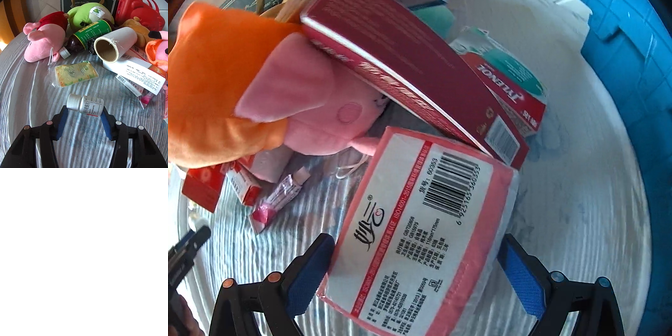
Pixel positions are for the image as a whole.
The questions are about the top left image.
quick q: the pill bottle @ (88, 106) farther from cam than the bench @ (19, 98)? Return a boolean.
False
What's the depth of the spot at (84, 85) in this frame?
Around 15.5 cm.
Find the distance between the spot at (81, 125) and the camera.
Around 12.1 cm.
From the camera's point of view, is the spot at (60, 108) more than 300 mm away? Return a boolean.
False
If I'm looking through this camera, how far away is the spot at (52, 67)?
Around 16.7 cm.
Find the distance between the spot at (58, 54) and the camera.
Around 16.0 cm.
